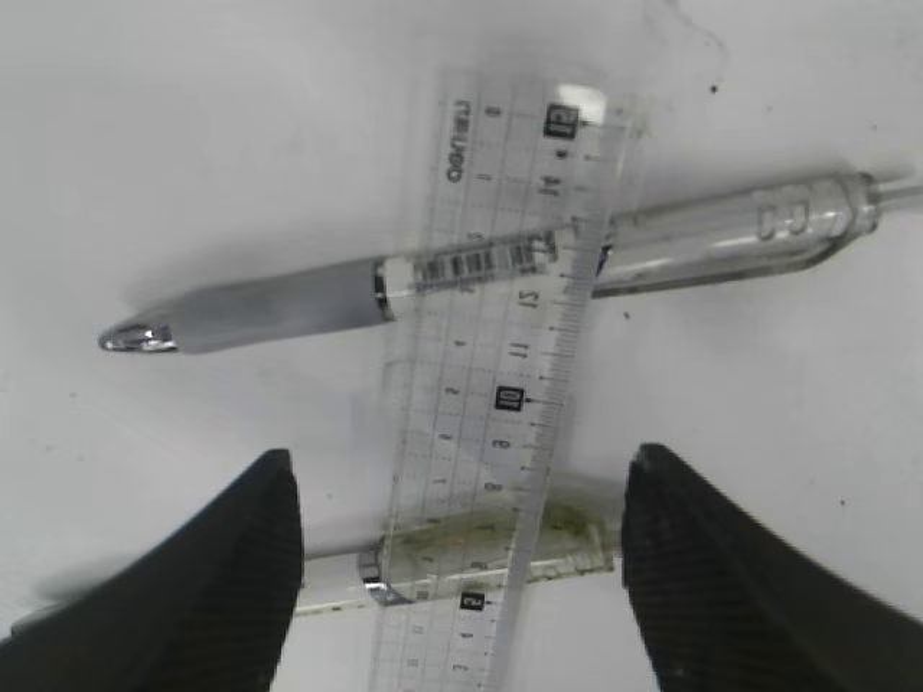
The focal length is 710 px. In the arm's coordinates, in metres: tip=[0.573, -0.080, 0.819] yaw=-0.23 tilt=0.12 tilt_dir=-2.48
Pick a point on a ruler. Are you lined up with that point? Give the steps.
Ruler: pixel (530, 150)
Going straight down, the gripper lands at: (461, 411)
Gap right in the image ≈ 0.010 m
Gap up in the image ≈ 0.049 m
Image right, in the arm's axes = (cos(yaw), sin(yaw)) = (cos(-0.23), sin(-0.23)) = (0.974, -0.228)
Image up, in the arm's axes = (-sin(yaw), cos(yaw)) = (0.228, 0.974)
Move = gap right × image right + gap up × image up = 0.010 × (0.974, -0.228) + 0.049 × (0.228, 0.974) = (0.021, 0.045) m
Goal = tip + move = (0.573, -0.080) + (0.021, 0.045) = (0.594, -0.035) m
Length of the move = √(0.021² + 0.045²) = 0.050 m
Lined up (within 0.02 m)? 0.050 ≥ 0.02, so no
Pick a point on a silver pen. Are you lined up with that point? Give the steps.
Silver pen: pixel (767, 231)
Going straight down, the gripper lands at: (461, 411)
Gap right in the image ≈ 0.050 m
Gap up in the image ≈ 0.036 m
Image right, in the arm's axes = (cos(yaw), sin(yaw)) = (cos(-0.23), sin(-0.23)) = (0.974, -0.228)
Image up, in the arm's axes = (-sin(yaw), cos(yaw)) = (0.228, 0.974)
Move = gap right × image right + gap up × image up = 0.050 × (0.974, -0.228) + 0.036 × (0.228, 0.974) = (0.057, 0.024) m
Goal = tip + move = (0.573, -0.080) + (0.057, 0.024) = (0.630, -0.056) m
Length of the move = √(0.057² + 0.024²) = 0.062 m
Lined up (within 0.02 m)? 0.062 ≥ 0.02, so no
